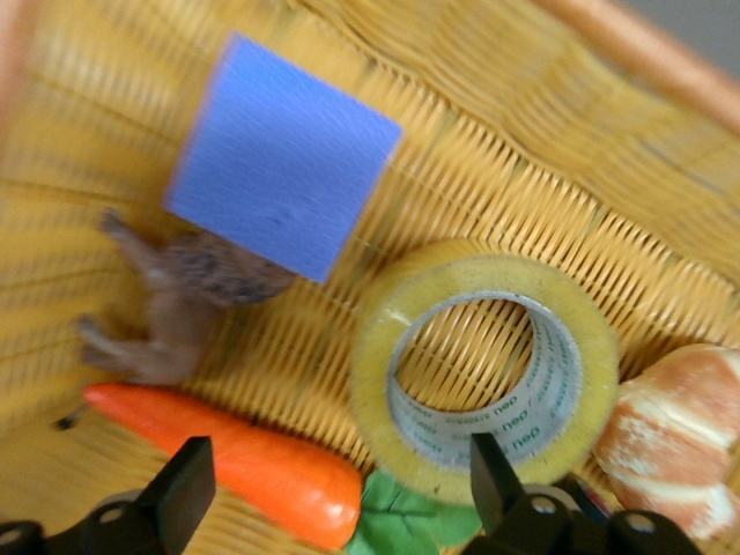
* **pixel [281, 370] depth value:** 22.8 cm.
* **measured depth of the croissant near [682, 441]:** 19.6 cm.
* **pixel [83, 38] camera depth:** 15.0 cm.
* **estimated 3D distance, the croissant near [682, 441] to pixel [43, 293]:** 28.3 cm.
* **depth of pixel [256, 90]:** 13.9 cm.
* **viewer distance to pixel [586, 526]:** 10.3 cm.
